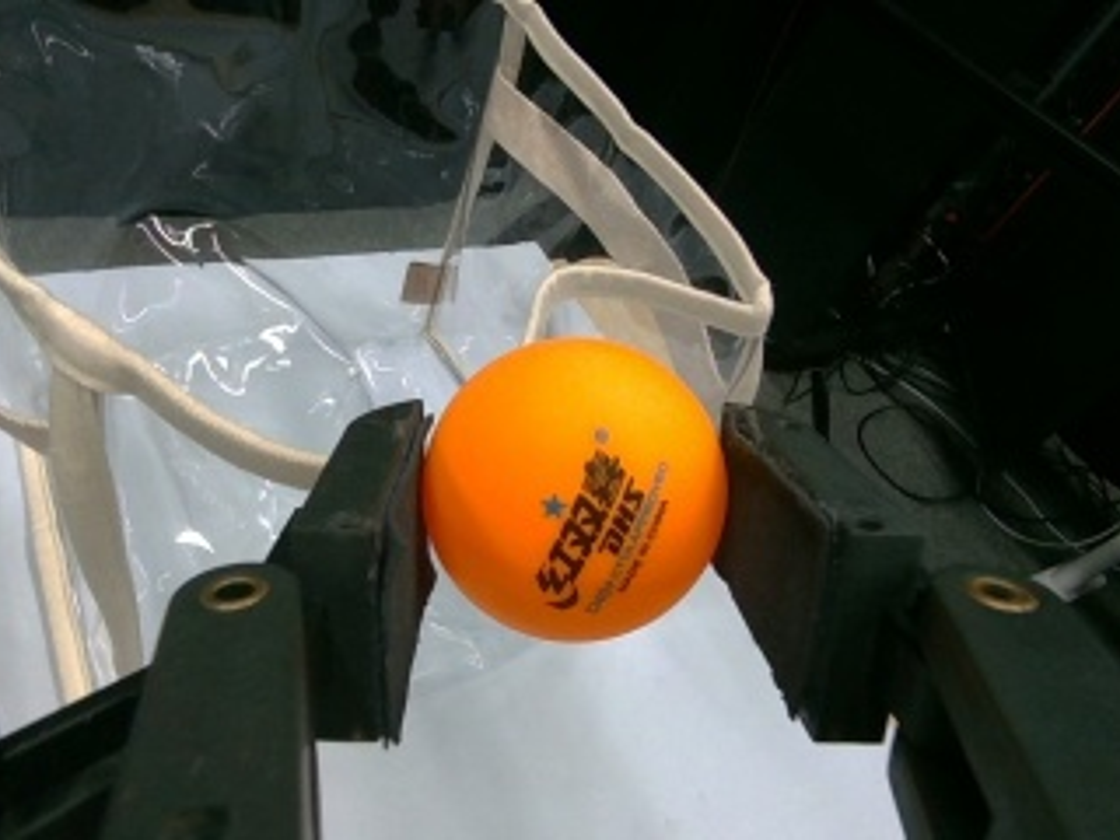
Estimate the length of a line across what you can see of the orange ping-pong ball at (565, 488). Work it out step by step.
Real size ≈ 3.6 cm
Edges: (425, 488), (726, 488)
Size in the image = 726 − 425 = 301 px
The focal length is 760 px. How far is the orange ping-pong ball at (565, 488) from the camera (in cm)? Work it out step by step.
Distance from the camera = focal length × real size ÷ size in the image = 760 × 3.6 ÷ 301 = 9.1 cm
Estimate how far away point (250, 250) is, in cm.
41.4
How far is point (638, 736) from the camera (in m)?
0.343
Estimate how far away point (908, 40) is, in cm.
100.8
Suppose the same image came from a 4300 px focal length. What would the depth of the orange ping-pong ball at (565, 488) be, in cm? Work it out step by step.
Distance from the camera = focal length × real size ÷ size in the image = 4300 × 3.6 ÷ 301 = 51.4 cm
